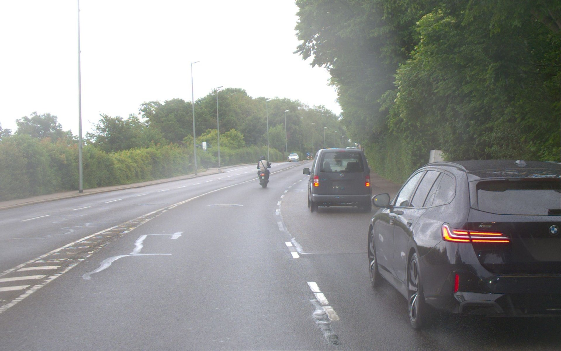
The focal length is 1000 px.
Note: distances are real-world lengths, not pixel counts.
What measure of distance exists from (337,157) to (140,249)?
12078 mm

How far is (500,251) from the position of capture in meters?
7.53

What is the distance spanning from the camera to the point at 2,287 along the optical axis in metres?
11.6

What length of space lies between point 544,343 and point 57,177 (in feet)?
146

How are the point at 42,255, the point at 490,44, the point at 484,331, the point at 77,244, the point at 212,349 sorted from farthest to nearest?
1. the point at 490,44
2. the point at 77,244
3. the point at 42,255
4. the point at 212,349
5. the point at 484,331

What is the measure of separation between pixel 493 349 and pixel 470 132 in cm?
2118

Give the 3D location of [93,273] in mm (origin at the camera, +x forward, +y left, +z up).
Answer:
(13356, 2470, -1340)

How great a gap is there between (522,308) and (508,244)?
49 centimetres

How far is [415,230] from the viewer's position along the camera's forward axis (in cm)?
758

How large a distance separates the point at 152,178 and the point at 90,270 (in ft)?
185

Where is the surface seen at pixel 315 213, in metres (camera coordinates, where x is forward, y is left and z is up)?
(26.52, -0.98, -1.09)

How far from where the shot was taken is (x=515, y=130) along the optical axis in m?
23.8

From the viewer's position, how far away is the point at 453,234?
7.55 metres

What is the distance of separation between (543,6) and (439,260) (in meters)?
11.1

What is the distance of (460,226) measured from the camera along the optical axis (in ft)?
24.9

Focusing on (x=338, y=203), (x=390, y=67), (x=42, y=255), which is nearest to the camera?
(x=42, y=255)

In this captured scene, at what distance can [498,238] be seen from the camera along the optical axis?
749 centimetres

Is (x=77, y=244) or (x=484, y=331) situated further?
(x=77, y=244)

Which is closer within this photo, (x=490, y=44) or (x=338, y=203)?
(x=490, y=44)

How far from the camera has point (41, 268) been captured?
530 inches

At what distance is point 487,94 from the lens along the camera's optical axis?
25243mm

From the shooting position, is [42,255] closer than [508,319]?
No

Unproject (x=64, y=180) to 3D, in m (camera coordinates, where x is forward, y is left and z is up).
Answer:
(50.70, 10.84, -0.45)
